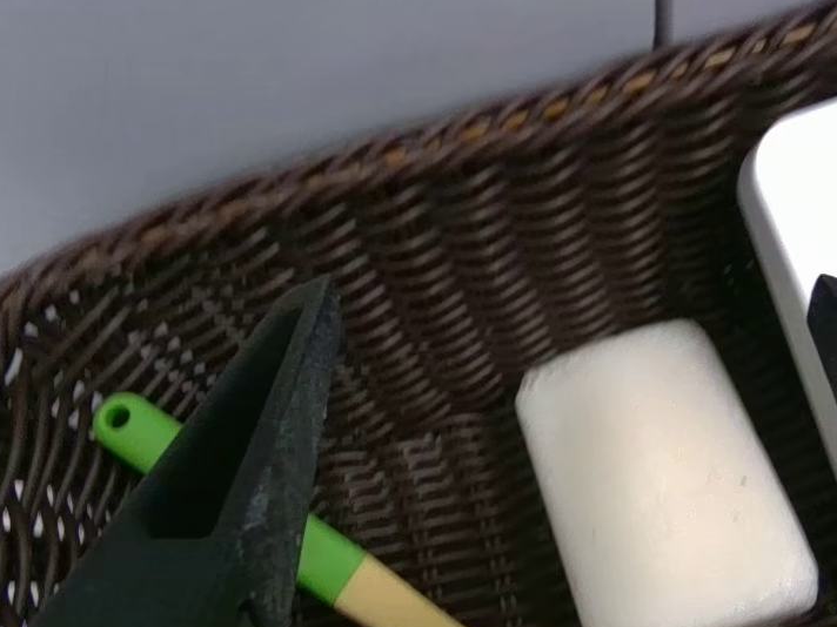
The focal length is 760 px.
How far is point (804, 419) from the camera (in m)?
0.236
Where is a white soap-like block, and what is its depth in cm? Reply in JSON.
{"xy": [687, 555], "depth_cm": 19.6}
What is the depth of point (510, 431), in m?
0.249
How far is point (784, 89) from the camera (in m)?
0.190
